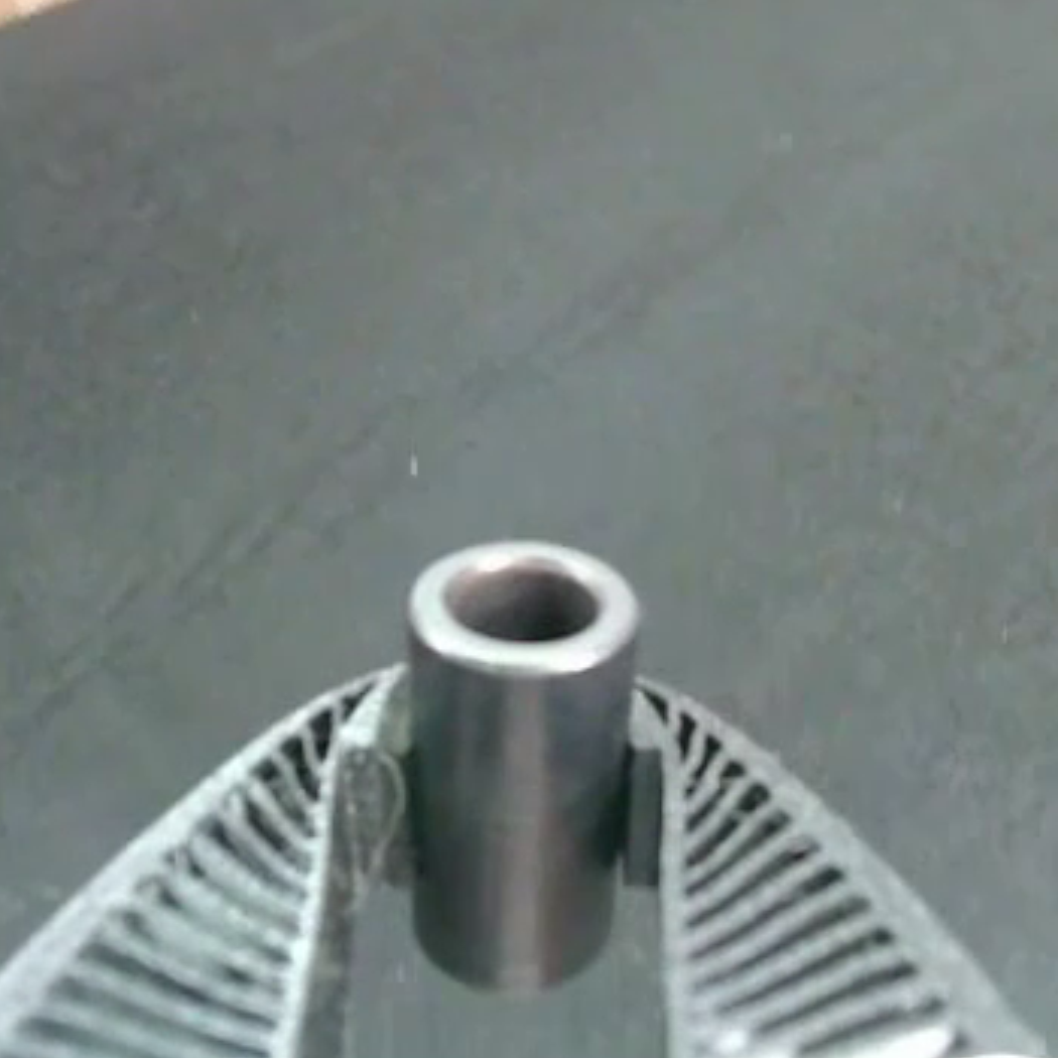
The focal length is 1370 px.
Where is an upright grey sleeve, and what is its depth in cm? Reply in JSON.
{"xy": [509, 714], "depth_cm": 11.2}
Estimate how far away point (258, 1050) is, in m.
0.085
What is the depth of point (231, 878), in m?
0.099
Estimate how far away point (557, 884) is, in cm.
12.1
